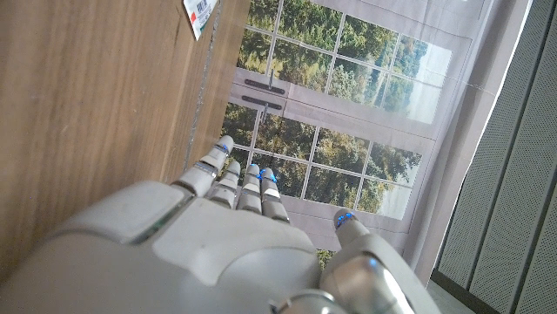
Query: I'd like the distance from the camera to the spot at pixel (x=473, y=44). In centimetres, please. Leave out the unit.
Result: 66
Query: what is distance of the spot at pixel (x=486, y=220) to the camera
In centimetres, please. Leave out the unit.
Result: 114
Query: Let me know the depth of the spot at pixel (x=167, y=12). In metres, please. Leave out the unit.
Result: 0.19
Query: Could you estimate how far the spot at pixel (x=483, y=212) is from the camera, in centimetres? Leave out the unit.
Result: 116
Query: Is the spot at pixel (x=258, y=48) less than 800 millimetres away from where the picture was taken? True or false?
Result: True.
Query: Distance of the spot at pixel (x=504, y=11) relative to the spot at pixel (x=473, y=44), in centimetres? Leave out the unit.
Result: 13
